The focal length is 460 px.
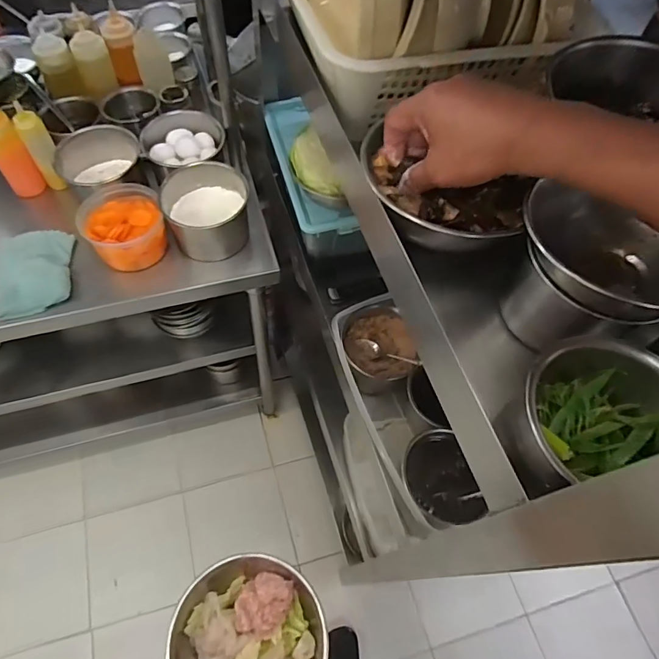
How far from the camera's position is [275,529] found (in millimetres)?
1418

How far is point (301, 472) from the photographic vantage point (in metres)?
1.48

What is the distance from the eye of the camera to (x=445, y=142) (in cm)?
36.9

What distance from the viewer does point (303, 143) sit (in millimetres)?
652

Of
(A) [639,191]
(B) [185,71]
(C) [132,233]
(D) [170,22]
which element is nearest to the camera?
(A) [639,191]

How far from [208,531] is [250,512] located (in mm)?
138

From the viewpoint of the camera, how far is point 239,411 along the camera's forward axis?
1.53 metres

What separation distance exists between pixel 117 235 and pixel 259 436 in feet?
2.99

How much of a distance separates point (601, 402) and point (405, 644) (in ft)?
4.02

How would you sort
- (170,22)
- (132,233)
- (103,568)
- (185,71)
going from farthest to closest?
1. (103,568)
2. (170,22)
3. (185,71)
4. (132,233)

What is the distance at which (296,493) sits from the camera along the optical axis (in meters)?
1.46

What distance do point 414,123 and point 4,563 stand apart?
5.320 ft

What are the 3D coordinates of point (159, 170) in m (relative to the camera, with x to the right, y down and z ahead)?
(-0.334, -0.309, 0.889)

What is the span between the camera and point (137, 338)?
4.369ft

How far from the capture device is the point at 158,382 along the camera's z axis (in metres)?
1.61

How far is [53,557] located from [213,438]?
0.60m

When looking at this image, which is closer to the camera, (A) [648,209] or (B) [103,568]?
(A) [648,209]

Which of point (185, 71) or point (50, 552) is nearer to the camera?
point (185, 71)

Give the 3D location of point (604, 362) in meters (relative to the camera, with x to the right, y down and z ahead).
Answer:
(0.206, 0.026, 0.360)

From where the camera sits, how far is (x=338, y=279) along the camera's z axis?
0.81m

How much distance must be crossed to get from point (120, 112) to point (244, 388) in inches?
33.08

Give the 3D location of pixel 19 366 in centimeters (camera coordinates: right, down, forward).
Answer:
(-83.9, 10.1, 119.3)

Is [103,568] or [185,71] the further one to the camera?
[103,568]
